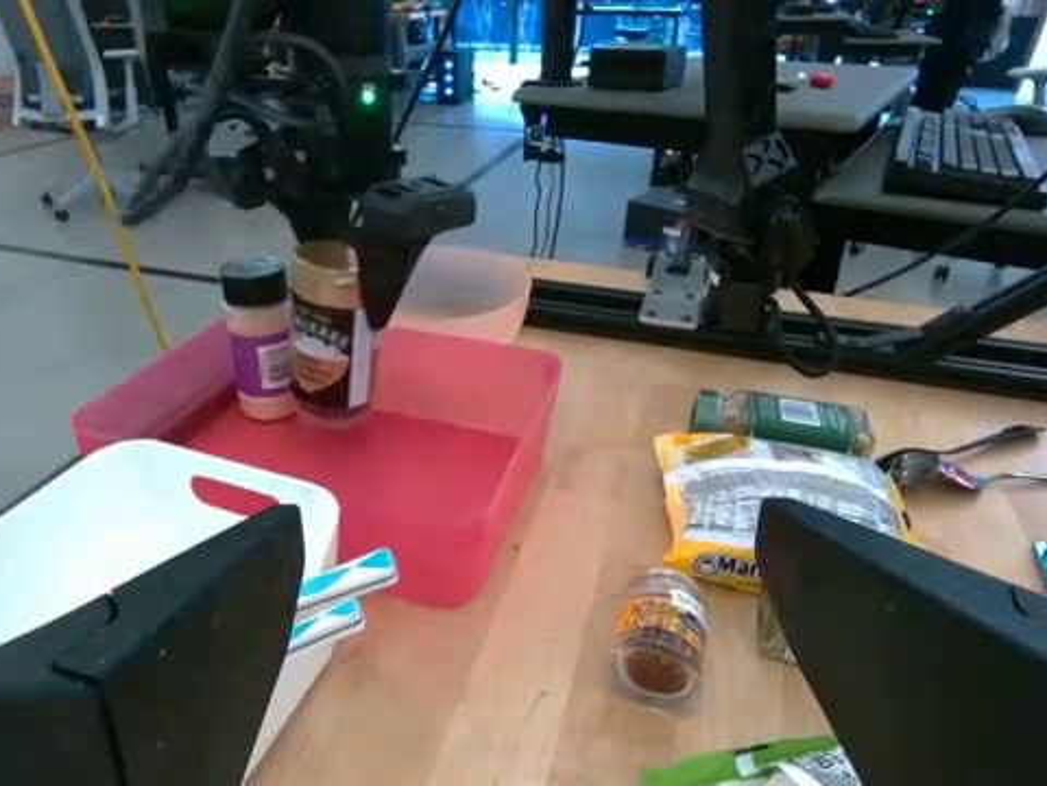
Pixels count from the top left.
Would a right-to-left scan of this photo reach the dark cap at (251, 276) before the spice jar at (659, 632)?
Answer: no
If a cursor that belongs on the dark cap at (251, 276) sat on the spice jar instead, which way would it be off, right or left?
Answer: right
